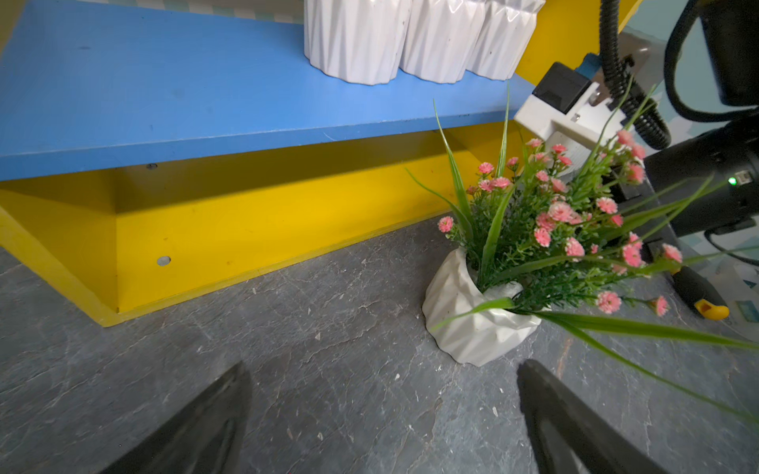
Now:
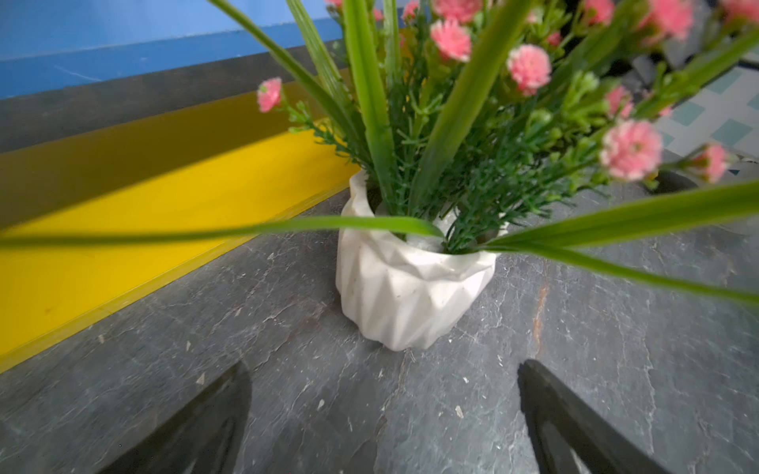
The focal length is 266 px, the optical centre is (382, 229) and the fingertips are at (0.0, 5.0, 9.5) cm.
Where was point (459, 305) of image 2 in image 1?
[511, 343]
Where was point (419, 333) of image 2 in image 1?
[480, 355]
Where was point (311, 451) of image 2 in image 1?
[390, 406]
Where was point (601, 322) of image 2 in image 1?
[613, 378]
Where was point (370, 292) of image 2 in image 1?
[457, 322]
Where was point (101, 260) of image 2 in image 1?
[256, 237]
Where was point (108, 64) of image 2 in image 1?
[343, 133]
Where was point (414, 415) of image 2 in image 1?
[462, 404]
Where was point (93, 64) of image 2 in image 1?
[337, 133]
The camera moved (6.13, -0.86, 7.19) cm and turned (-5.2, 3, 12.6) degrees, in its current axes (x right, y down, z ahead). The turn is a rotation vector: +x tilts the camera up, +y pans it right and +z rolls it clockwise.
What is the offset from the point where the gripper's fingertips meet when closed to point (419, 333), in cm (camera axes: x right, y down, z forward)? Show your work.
Same point in image 1: (480, 355)
Lens distortion: small
Without the rotation = (480, 355) rotated by (5.2, -3, -12.6) degrees = (483, 303)
Disparity in x = 483 - 419 = 64 px
Pixels from centre = 483 - 382 = 101 px
Depth = (focal length * move right - pixels from centre * move ahead) / disparity = (266 * 6.13 - 101 * 7.19) / 64 = (1630.58 - 726.19) / 64 = 904.39 / 64 = 14.1 cm
Right of the camera ~ 2.0 cm
Down from the camera ~ 5.2 cm
From the fingertips = (right, down, depth) - fingertips = (2.0, 5.2, 14.1) - (0.0, 5.0, 9.5) = (2.0, 0.2, 4.6) cm
Between the fingers? no
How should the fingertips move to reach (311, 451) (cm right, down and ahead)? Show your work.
Same point in image 1: (390, 406)
Lens distortion: small
Without the rotation = (390, 406) rotated by (5.2, -3, -12.6) degrees = (410, 369)
Disparity in x = 410 - 311 = 99 px
Pixels from centre = 410 - 382 = 28 px
Depth = (focal length * move right - pixels from centre * move ahead) / disparity = (266 * 6.13 - 28 * 7.19) / 99 = (1630.58 - 201.32) / 99 = 1429.26 / 99 = 14.4 cm
Right of the camera ~ -3.9 cm
Down from the camera ~ 11.3 cm
From the fingertips = (right, down, depth) - fingertips = (-3.9, 11.3, 14.4) - (0.0, 5.0, 9.5) = (-3.9, 6.3, 4.9) cm
Between the fingers? no
